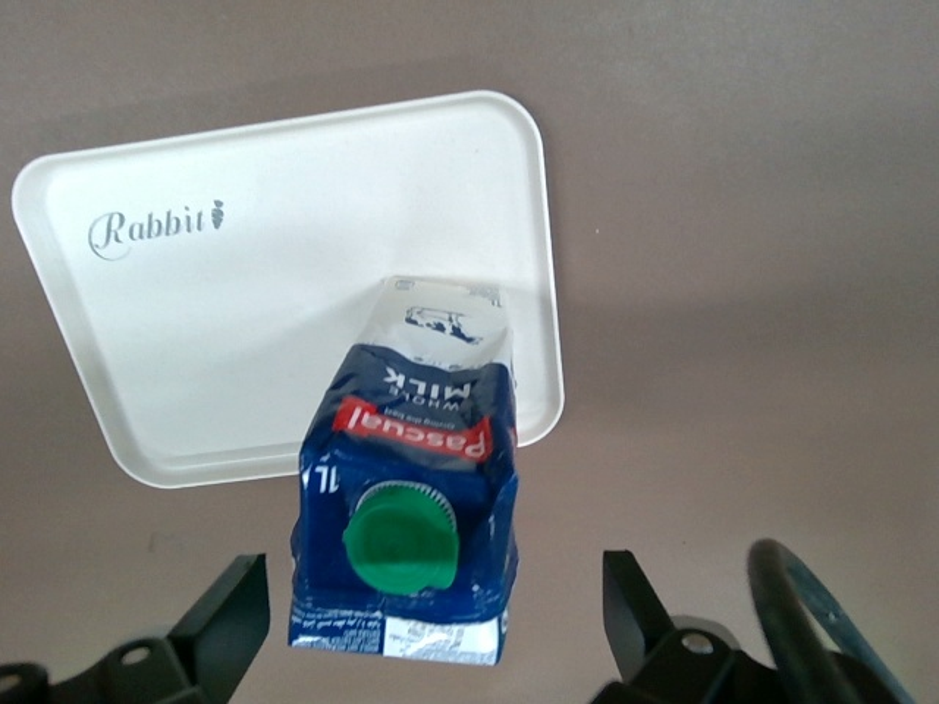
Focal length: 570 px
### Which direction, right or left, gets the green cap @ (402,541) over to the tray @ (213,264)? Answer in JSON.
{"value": "left"}

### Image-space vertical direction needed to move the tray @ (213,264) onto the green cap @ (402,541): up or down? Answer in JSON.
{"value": "down"}

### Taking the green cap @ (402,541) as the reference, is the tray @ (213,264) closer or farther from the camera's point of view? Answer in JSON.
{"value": "farther"}

